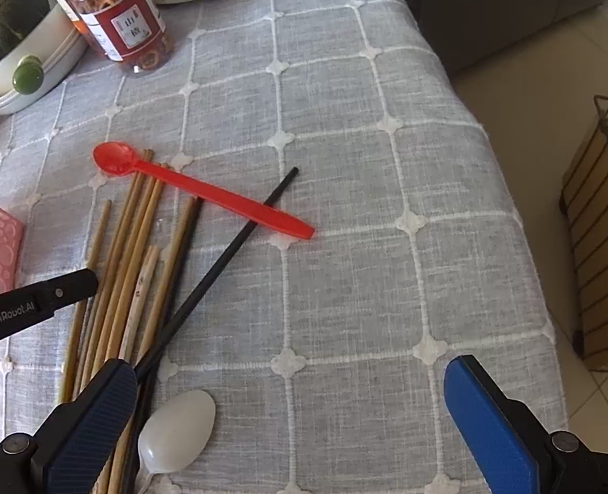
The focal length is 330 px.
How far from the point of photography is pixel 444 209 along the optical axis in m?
0.21

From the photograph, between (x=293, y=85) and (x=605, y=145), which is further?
(x=605, y=145)

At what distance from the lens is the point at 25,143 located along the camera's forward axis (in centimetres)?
30.5

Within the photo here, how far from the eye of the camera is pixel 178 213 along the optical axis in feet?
0.80

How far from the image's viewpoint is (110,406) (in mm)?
88

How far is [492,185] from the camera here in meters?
0.21

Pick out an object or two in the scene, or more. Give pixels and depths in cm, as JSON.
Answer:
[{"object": "red spoon", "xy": [206, 193], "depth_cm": 23.5}, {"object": "table", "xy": [342, 110], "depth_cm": 25.0}, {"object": "white spoon", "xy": [177, 431], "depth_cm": 18.4}]

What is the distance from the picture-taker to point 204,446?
0.18m

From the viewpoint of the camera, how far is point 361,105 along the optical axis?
24.9 centimetres

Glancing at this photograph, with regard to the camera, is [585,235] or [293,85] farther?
[585,235]

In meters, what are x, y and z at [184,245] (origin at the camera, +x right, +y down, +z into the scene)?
(-0.073, -0.001, 0.229)

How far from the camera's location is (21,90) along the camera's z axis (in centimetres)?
25.6

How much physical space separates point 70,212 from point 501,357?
12.06 inches

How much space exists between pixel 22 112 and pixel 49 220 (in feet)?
0.55

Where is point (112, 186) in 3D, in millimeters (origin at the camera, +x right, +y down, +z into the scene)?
(-143, -45, 263)

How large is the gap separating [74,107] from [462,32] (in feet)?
1.77

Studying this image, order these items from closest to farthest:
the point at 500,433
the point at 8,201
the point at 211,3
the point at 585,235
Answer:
the point at 500,433 → the point at 8,201 → the point at 211,3 → the point at 585,235

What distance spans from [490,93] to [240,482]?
2.222 feet
